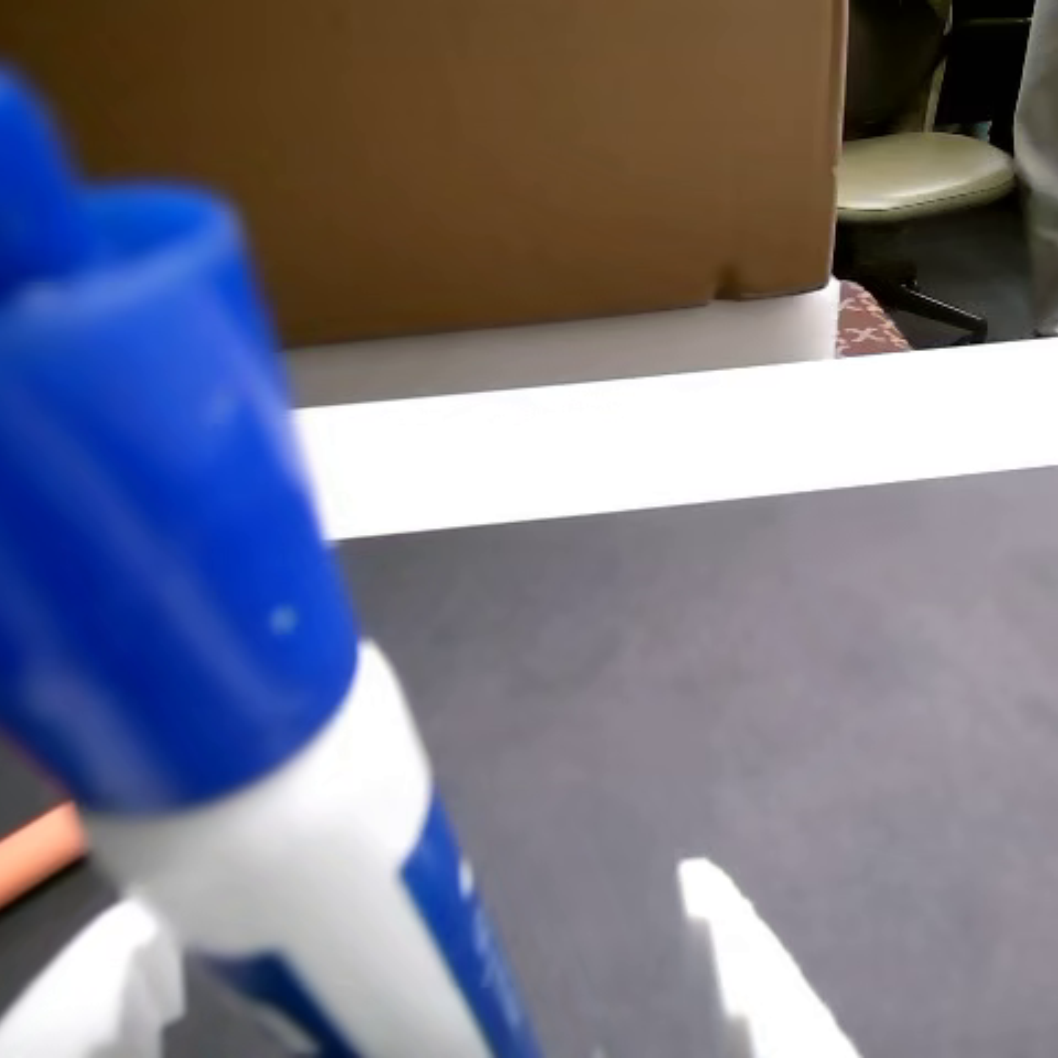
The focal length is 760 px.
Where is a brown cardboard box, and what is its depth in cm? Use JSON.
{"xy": [461, 164], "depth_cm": 32.4}
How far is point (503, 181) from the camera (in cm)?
33.0
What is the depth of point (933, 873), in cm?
12.4
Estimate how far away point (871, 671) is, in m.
0.16
